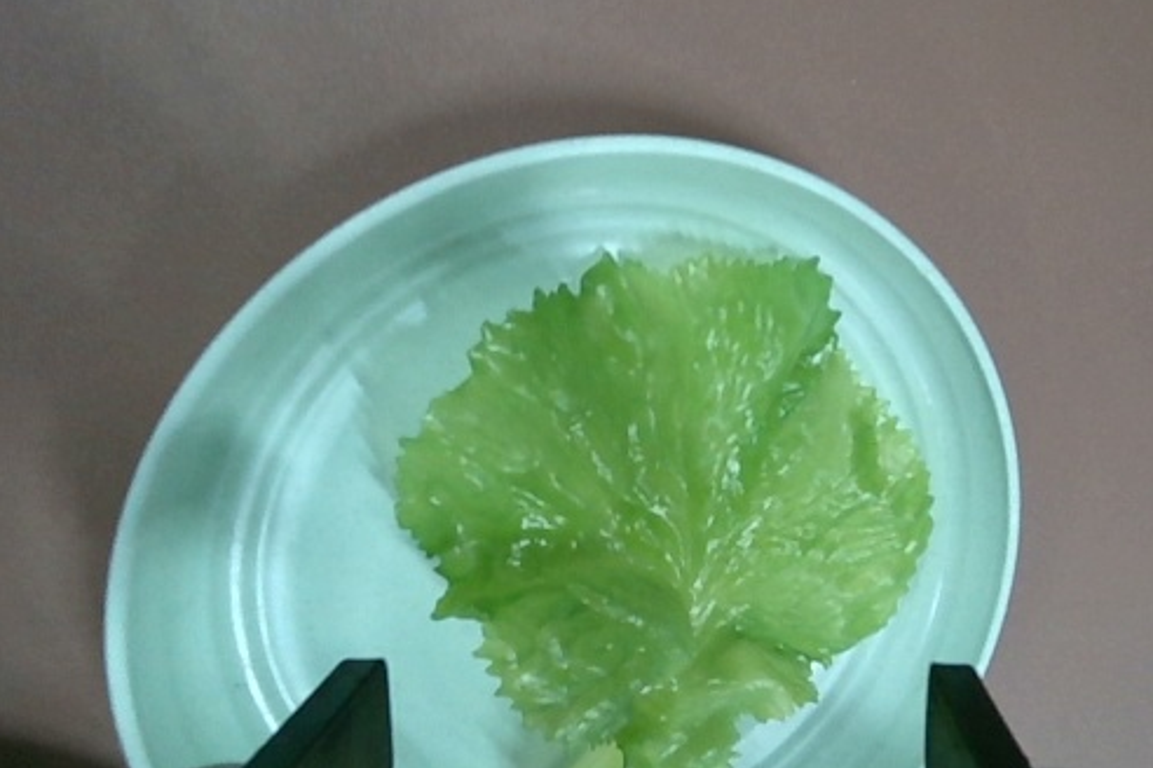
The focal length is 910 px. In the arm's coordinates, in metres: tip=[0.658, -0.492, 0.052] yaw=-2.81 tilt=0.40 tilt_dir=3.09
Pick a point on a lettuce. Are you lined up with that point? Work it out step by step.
Lettuce: pixel (659, 551)
Spot straight below the gripper: (597, 606)
Error right in the image ≈ 0.015 m
Error up in the image ≈ 0.011 m
Image right, in the arm's axes = (cos(yaw), sin(yaw)) = (cos(-2.81), sin(-2.81)) = (-0.946, -0.326)
Image up, in the arm's axes = (-sin(yaw), cos(yaw)) = (0.326, -0.946)
Move = error right * image right + error up * image up = 0.015 * (-0.946, -0.326) + 0.011 * (0.326, -0.946) = (-0.011, -0.015) m
New position = tip + move = (0.658, -0.492) + (-0.011, -0.015) = (0.647, -0.507) m
Distance to move = sqrt((-0.011)^2 + (-0.015)^2) = 0.019 m
Lined up (within 0.02 m)? 0.019 < 0.02, so yes
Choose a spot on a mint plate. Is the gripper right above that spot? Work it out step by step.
Mint plate: pixel (219, 502)
Spot straight below the gripper: (597, 606)
Error right in the image ≈ -0.072 m
Error up in the image ≈ 0.035 m
Image right, in the arm's axes = (cos(yaw), sin(yaw)) = (cos(-2.81), sin(-2.81)) = (-0.946, -0.326)
Image up, in the arm's axes = (-sin(yaw), cos(yaw)) = (0.326, -0.946)
Move = error right * image right + error up * image up = -0.072 * (-0.946, -0.326) + 0.035 * (0.326, -0.946) = (0.080, -0.010) m
New position = tip + move = (0.658, -0.492) + (0.080, -0.010) = (0.738, -0.502) m
Distance to move = sqrt(0.080^2 + (-0.010)^2) = 0.081 m
Lined up (within 0.02 m)? 0.081 >= 0.02, so no
